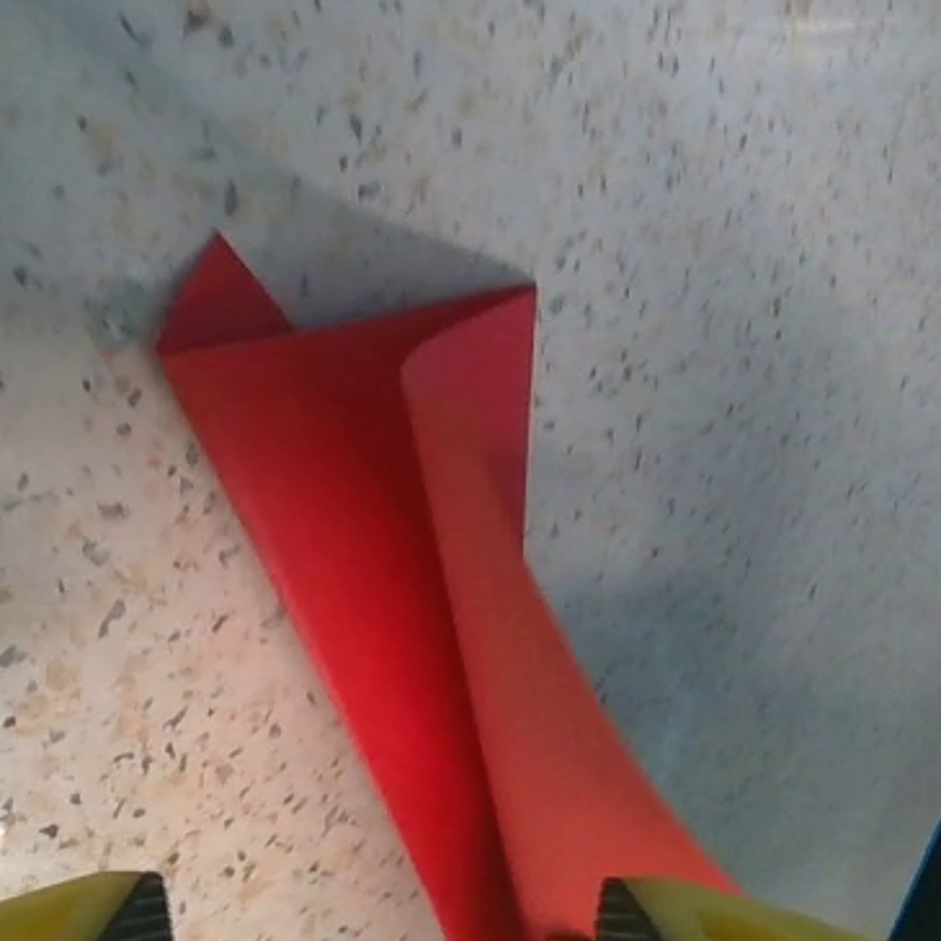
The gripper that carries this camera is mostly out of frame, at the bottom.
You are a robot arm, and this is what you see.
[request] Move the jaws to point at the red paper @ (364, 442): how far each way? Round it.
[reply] Correction is 0 cm left and 2 cm up.
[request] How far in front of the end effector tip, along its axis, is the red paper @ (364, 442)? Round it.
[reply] 7 cm or so.
